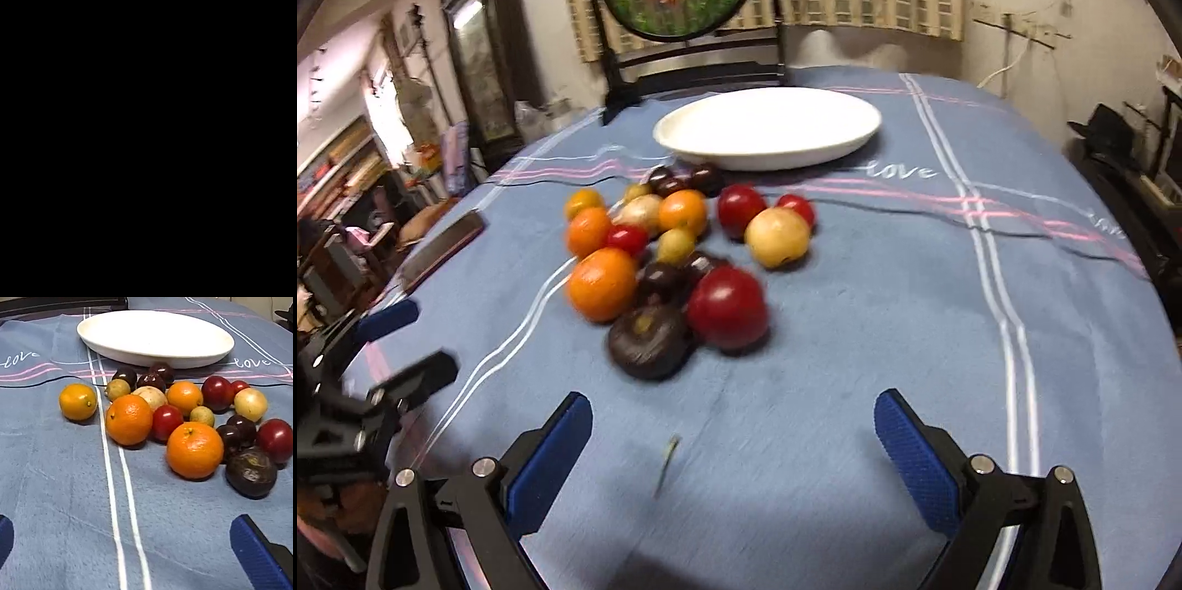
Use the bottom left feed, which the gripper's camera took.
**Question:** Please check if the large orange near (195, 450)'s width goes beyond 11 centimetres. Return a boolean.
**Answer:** false

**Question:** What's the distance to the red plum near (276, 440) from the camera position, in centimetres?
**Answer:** 20.3 centimetres

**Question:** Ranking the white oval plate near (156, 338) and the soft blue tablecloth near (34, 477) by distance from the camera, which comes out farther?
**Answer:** the white oval plate

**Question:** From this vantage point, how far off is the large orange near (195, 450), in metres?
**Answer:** 0.191 metres

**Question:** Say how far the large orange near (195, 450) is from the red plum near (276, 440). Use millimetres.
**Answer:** 81 millimetres

